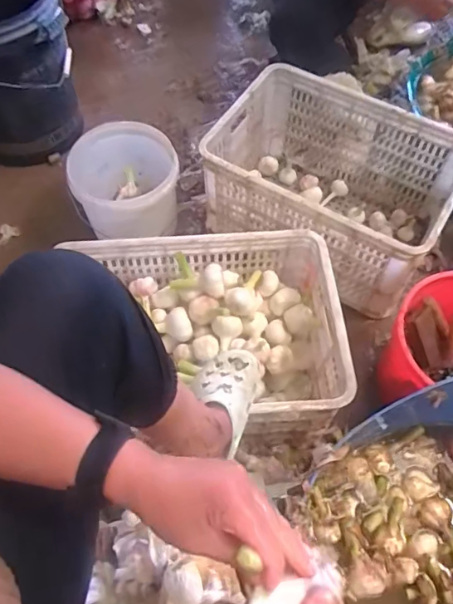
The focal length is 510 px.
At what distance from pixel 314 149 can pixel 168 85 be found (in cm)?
57.6

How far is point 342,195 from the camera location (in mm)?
1401

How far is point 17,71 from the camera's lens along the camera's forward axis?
1.23 m

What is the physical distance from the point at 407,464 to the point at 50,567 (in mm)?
611

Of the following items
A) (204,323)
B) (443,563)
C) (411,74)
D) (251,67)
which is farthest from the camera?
(251,67)

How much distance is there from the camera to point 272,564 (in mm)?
343

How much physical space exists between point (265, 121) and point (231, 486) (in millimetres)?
1184

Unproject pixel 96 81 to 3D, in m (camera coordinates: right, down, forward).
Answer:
(-0.403, -0.681, 1.603)

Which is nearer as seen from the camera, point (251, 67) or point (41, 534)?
point (41, 534)

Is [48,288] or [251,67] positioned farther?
[251,67]

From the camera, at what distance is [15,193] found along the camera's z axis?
1441 mm

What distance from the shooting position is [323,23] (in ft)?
4.58

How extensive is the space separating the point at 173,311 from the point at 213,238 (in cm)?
16.8

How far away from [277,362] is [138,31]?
4.678 feet

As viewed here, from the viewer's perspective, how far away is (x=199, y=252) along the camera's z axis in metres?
1.02

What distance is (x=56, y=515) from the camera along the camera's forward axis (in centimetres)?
42.7

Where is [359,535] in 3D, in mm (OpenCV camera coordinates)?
(206, 361, 793)

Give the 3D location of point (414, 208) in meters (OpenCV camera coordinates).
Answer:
(0.488, -0.243, 1.346)

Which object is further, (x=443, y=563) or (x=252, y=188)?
(x=252, y=188)

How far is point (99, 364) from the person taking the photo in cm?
49.2

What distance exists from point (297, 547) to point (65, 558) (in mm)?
202

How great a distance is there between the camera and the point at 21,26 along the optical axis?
1.19 m

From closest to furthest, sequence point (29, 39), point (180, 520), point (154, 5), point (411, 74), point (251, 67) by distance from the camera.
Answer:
point (180, 520) < point (29, 39) < point (411, 74) < point (251, 67) < point (154, 5)
